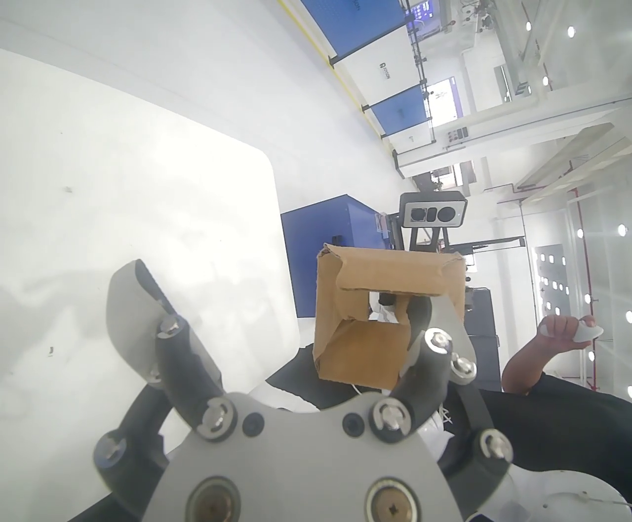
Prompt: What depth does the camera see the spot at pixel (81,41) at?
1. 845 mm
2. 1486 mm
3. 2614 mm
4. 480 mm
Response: 1. 845 mm

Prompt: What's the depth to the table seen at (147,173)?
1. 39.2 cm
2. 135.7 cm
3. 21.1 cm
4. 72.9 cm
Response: 1. 39.2 cm

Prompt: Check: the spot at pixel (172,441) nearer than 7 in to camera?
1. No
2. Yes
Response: 1. No

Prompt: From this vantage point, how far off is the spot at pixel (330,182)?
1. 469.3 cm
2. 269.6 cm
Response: 2. 269.6 cm

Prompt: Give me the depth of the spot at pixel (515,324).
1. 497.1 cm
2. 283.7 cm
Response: 1. 497.1 cm

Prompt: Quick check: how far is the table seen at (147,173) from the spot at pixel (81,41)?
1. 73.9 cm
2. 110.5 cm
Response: 2. 110.5 cm

